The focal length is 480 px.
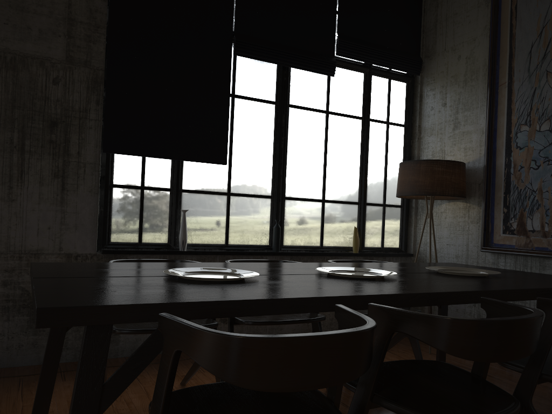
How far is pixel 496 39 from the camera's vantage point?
5161 millimetres

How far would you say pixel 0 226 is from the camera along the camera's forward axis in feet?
13.0

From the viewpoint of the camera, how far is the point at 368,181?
19.3 feet

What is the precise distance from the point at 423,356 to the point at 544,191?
2.02 metres

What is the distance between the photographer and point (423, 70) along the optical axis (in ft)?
20.0

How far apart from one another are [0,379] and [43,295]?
247 centimetres

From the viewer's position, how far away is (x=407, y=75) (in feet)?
20.0

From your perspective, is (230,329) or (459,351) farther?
(230,329)

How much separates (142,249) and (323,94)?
2718 millimetres

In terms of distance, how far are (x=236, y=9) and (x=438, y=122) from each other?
9.02ft

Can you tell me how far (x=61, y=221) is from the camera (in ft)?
13.7

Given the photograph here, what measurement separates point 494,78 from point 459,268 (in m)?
2.46

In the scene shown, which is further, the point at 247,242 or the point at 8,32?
the point at 247,242

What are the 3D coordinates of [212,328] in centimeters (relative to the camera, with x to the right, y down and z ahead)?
(-43, 72, 327)

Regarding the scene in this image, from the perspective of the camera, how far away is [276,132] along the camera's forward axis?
5262 millimetres

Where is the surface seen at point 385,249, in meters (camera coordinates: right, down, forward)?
(1.37, 0.34, 6.01)

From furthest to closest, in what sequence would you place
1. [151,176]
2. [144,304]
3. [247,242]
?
[247,242] > [151,176] > [144,304]

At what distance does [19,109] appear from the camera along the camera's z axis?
402cm

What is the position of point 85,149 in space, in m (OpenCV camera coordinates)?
(-1.70, -0.66, 4.27)

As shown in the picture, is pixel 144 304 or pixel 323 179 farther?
pixel 323 179

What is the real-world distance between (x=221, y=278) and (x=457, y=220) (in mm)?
3930

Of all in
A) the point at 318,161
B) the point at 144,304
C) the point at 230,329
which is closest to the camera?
the point at 144,304

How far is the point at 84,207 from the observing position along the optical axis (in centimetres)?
427
